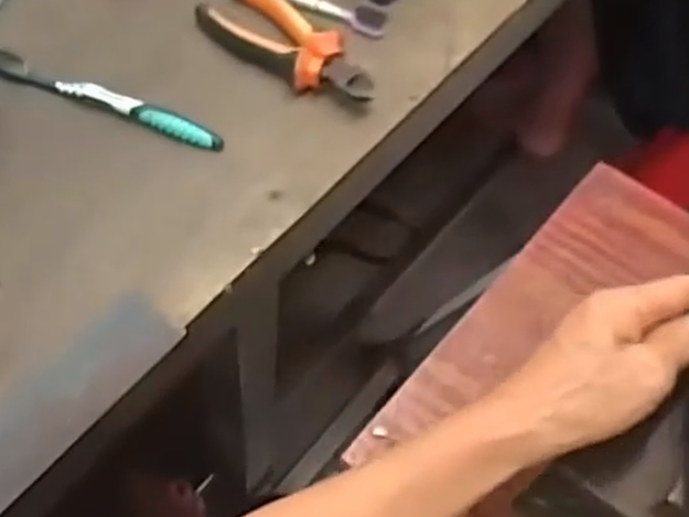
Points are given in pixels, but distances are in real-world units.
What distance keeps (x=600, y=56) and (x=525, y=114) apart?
159 mm

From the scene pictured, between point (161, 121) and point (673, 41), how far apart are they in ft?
2.158

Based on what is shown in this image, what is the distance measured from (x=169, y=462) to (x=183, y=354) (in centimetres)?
48.5

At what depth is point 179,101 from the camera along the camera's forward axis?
57.2 centimetres

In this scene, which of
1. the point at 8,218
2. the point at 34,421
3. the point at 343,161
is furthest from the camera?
the point at 343,161

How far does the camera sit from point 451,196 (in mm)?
1310

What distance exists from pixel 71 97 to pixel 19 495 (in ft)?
0.925

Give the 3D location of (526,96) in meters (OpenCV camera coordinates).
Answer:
(0.264, -0.240, 1.274)

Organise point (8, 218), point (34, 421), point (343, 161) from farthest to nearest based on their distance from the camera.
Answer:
point (343, 161) → point (8, 218) → point (34, 421)

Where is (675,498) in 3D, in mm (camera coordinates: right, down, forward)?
(155, 116, 397)

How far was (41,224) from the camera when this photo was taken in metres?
0.507

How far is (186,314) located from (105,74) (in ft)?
0.679

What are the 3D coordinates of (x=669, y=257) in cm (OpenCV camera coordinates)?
(21.9, 0.1, 58.5)

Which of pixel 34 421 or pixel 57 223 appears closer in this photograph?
pixel 34 421

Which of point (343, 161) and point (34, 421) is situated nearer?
point (34, 421)

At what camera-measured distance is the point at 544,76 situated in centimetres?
124.3

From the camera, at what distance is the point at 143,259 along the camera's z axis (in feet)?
1.656

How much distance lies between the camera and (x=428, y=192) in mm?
1303

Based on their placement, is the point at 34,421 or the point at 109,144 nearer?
the point at 34,421

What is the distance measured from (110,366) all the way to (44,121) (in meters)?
0.193

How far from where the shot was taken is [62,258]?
19.63 inches

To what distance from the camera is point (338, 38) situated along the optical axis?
587 mm

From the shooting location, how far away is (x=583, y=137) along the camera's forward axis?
48.47 inches
